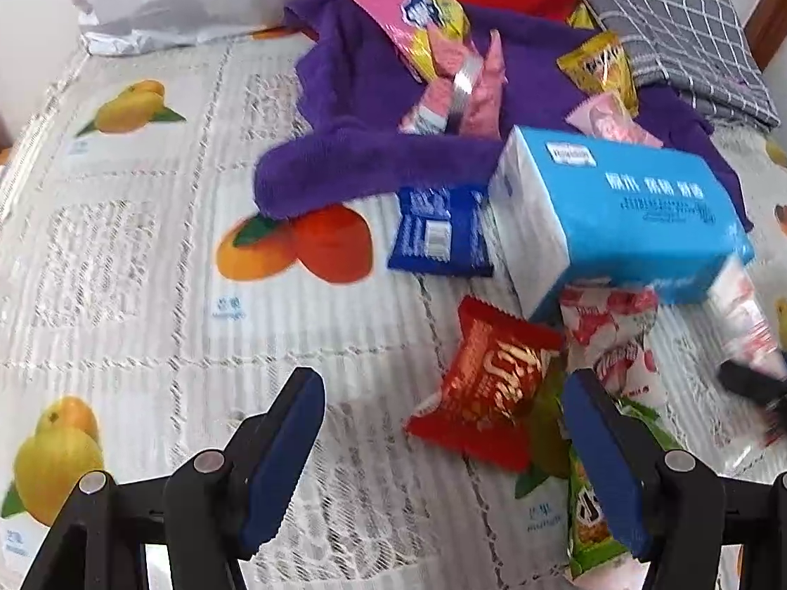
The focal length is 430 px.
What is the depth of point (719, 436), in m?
0.204
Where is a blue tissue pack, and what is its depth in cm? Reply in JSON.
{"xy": [582, 208], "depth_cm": 19.3}
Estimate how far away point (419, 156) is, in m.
0.231
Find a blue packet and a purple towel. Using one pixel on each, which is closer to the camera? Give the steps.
Blue packet: at (441, 237), depth ≈ 22.1 cm
Purple towel: at (359, 91), depth ≈ 28.6 cm
Compare the depths: 22.1 < 28.6
Closer to the camera: blue packet
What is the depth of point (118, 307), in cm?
16.8
